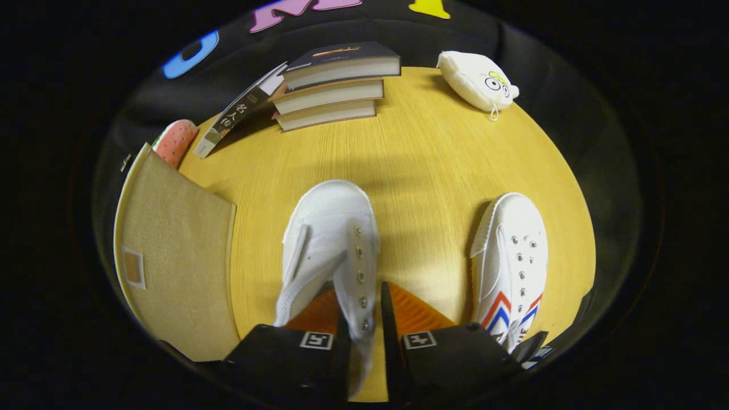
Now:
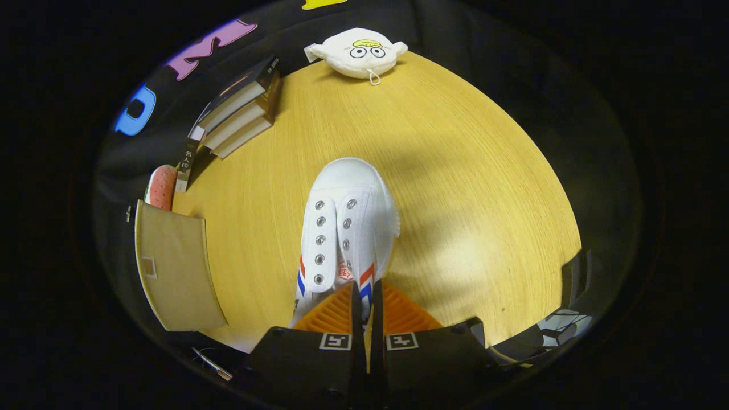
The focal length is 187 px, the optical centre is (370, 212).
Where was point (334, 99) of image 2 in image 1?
[453, 118]
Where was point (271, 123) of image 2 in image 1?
[374, 112]
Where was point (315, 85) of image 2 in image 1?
[422, 92]
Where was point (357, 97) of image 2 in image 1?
[477, 126]
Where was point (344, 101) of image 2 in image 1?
[466, 124]
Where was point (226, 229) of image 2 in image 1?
[282, 232]
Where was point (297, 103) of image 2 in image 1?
[405, 104]
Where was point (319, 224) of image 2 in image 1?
[518, 265]
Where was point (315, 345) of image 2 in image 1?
on the gripper
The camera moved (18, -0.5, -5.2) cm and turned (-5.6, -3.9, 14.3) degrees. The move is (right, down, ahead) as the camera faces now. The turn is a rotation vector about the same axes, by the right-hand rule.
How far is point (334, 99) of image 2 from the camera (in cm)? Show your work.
Match in image 1: (453, 118)
Lens distortion: too large to triangulate
Depth ≈ 29.1 cm
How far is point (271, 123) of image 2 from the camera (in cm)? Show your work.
Match in image 1: (374, 112)
Lens distortion: too large to triangulate
Depth ≈ 30.7 cm
